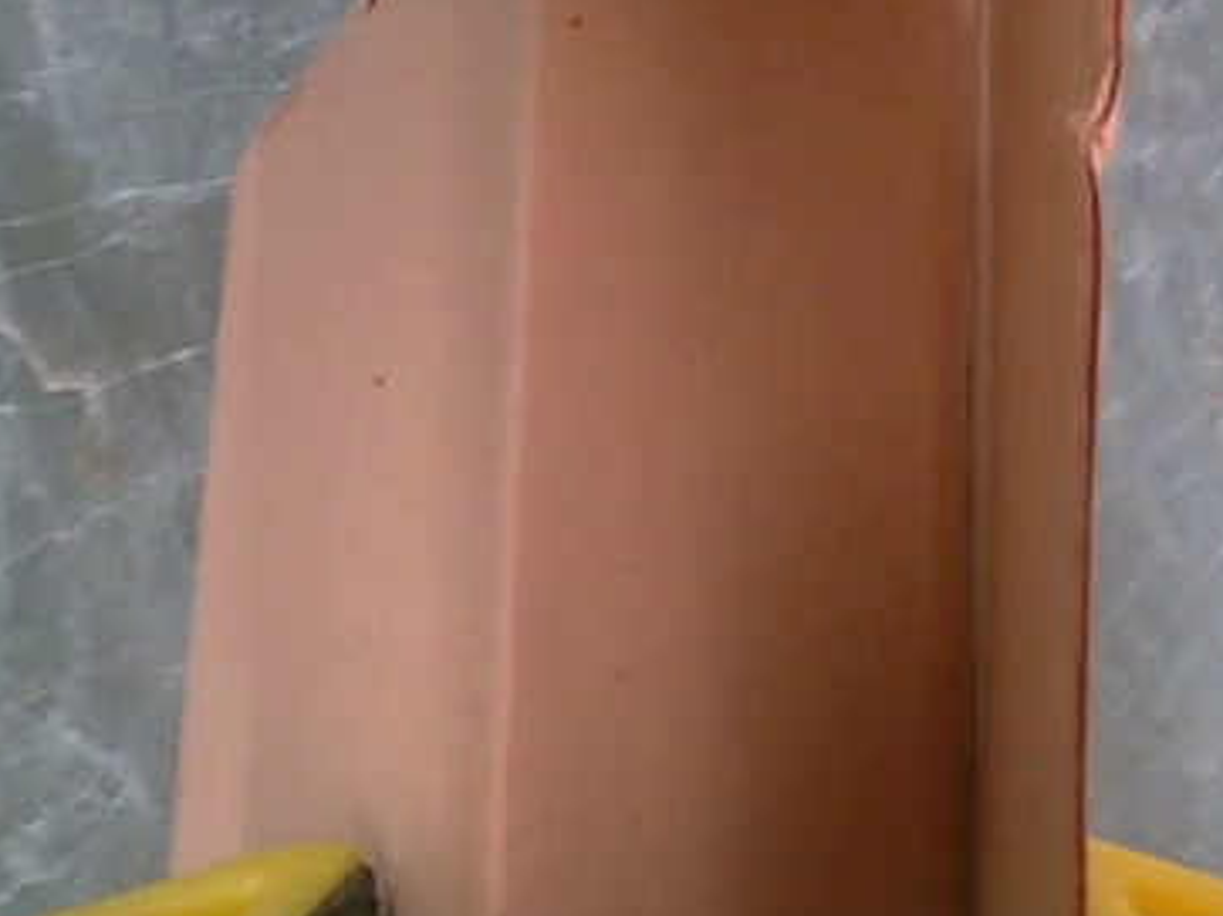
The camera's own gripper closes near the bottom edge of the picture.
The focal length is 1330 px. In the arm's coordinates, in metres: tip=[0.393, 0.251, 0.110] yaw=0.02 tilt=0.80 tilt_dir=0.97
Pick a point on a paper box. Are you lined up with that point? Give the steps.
Paper box: pixel (670, 559)
Spot straight below the gripper: (687, 905)
Gap right in the picture ≈ -0.008 m
Gap up in the picture ≈ 0.024 m
Picture right, in the arm's axes = (cos(yaw), sin(yaw)) = (cos(0.02), sin(0.02)) = (1.000, 0.020)
Picture up, in the arm's axes = (-sin(yaw), cos(yaw)) = (-0.020, 1.000)
Move = gap right × picture right + gap up × picture up = -0.008 × (1.000, 0.020) + 0.024 × (-0.020, 1.000) = (-0.008, 0.024) m
Goal = tip + move = (0.393, 0.251) + (-0.008, 0.024) = (0.385, 0.275) m
Length of the move = √((-0.008)² + 0.024²) = 0.025 m
Lined up (within 0.02 m)? 0.025 ≥ 0.02, so no
